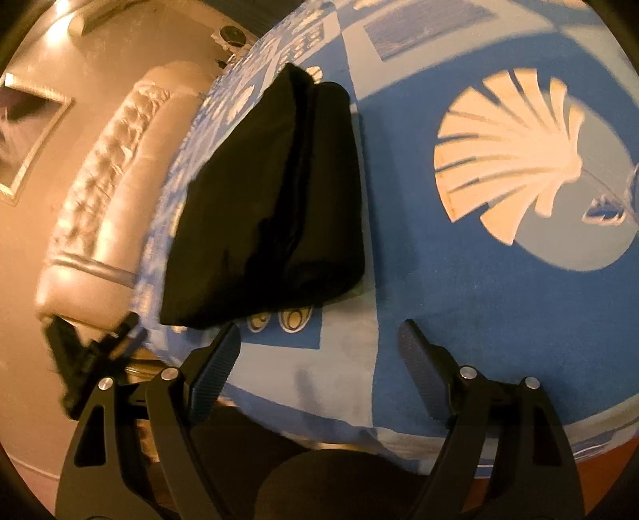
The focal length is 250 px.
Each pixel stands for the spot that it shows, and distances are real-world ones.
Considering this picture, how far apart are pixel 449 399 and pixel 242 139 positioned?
0.669ft

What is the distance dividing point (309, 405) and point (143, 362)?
3.743 ft

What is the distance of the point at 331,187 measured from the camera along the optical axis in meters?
0.119

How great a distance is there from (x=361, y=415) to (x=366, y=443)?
18 mm

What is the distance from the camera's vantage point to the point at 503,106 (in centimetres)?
9.4

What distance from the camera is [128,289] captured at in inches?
32.42

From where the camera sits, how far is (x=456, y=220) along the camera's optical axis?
0.108 metres

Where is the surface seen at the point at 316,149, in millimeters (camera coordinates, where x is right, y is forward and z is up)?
(-2, 129, 61)

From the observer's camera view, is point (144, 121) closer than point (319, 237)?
No

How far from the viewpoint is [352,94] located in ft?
0.638

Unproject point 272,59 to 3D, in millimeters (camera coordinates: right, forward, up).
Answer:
(-132, 500, 542)

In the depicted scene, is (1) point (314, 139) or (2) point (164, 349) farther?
(2) point (164, 349)

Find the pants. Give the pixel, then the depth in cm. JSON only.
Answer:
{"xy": [276, 208], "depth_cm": 11.6}

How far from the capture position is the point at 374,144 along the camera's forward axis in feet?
0.521

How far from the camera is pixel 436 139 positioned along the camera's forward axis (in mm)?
125

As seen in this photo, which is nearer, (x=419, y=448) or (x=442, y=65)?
(x=419, y=448)

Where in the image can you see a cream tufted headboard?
[104, 192]

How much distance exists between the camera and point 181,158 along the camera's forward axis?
0.973 metres

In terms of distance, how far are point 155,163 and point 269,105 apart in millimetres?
1264
